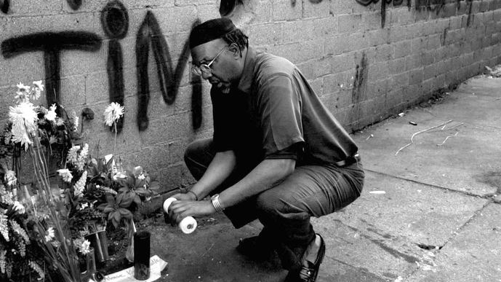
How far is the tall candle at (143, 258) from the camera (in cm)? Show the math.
Edge pixels: (142, 231), (142, 280)
Actual size ≈ 24.8 cm
Size in the image = 280 - 231 = 49 px
Focal length ≈ 600 px
Distance from the camera = focal length · actual size / size in the image = 600 · 24.8 / 49 = 303.7 cm
